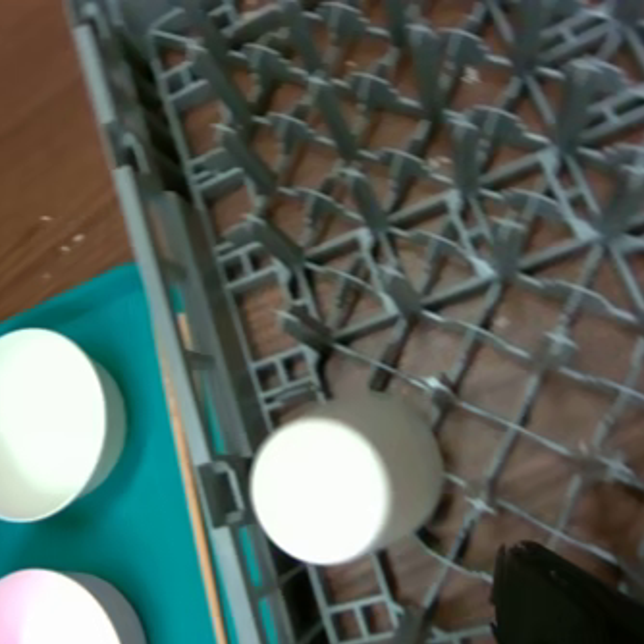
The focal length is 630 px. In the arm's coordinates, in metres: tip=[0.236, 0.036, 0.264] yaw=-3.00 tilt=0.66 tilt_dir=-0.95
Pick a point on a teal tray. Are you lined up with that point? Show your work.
Teal tray: at (116, 538)
Going straight down, the gripper lands at: (380, 492)
Offset right in the image ≈ -0.187 m
Offset up in the image ≈ -0.046 m
Image right, in the arm's axes = (cos(yaw), sin(yaw)) = (cos(-3.00), sin(-3.00)) = (-0.990, -0.141)
Image up, in the arm's axes = (-sin(yaw), cos(yaw)) = (0.141, -0.990)
Move = offset right * image right + offset up * image up = -0.187 * (-0.990, -0.141) + (-0.046) * (0.141, -0.990) = (0.179, 0.072) m
Target = tip + move = (0.236, 0.036) + (0.179, 0.072) = (0.415, 0.108) m
Length of the move = sqrt(0.179^2 + 0.072^2) = 0.193 m
Lined up (within 0.02 m)? 0.193 >= 0.02, so no
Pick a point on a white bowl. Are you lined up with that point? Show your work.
White bowl: at (39, 421)
Going straight down, the gripper lands at: (380, 492)
Offset right in the image ≈ -0.245 m
Offset up in the image ≈ 0.031 m
Image right, in the arm's axes = (cos(yaw), sin(yaw)) = (cos(-3.00), sin(-3.00)) = (-0.990, -0.141)
Image up, in the arm's axes = (-sin(yaw), cos(yaw)) = (0.141, -0.990)
Move = offset right * image right + offset up * image up = -0.245 * (-0.990, -0.141) + 0.031 * (0.141, -0.990) = (0.247, 0.004) m
Target = tip + move = (0.236, 0.036) + (0.247, 0.004) = (0.483, 0.040) m
Length of the move = sqrt(0.247^2 + 0.004^2) = 0.247 m
Lined up (within 0.02 m)? 0.247 >= 0.02, so no
